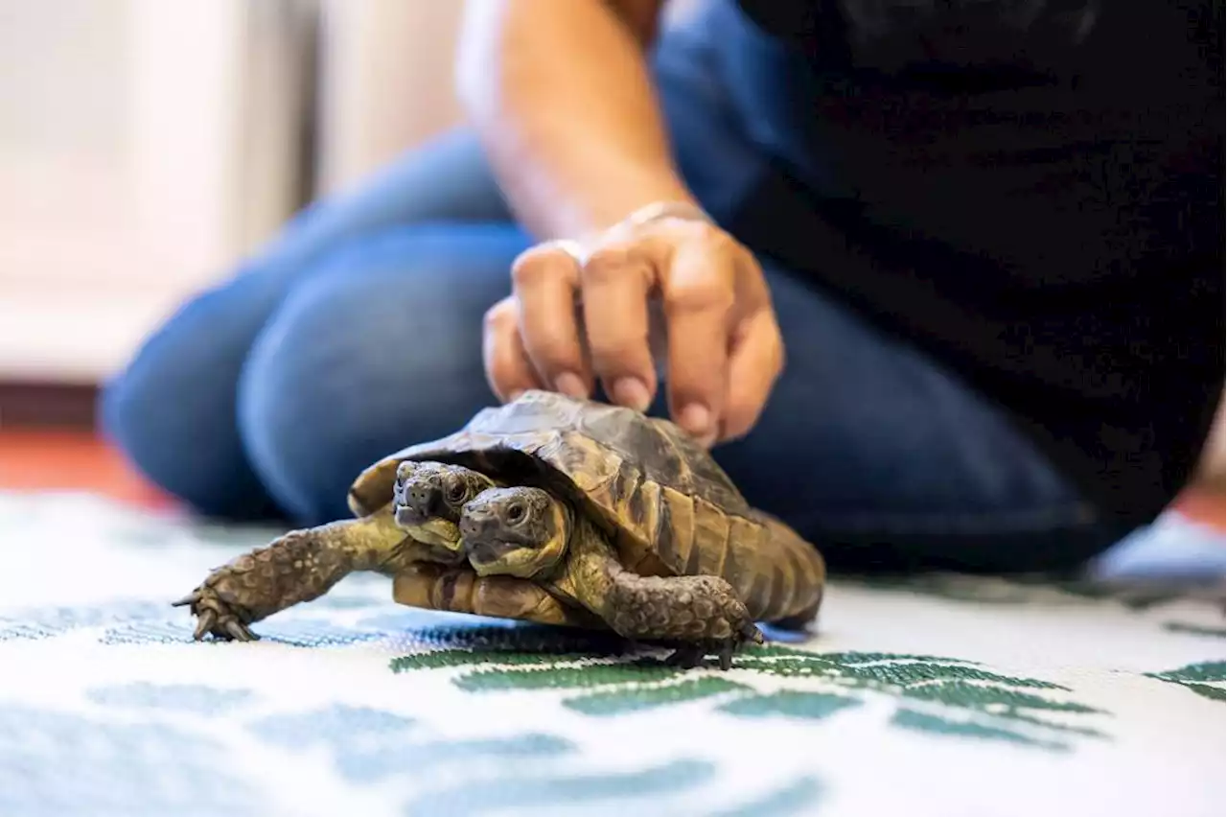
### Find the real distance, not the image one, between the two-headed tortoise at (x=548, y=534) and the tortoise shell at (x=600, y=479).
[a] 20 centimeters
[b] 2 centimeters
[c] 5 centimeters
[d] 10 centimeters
[b]

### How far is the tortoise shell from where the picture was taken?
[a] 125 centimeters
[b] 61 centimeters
[b]

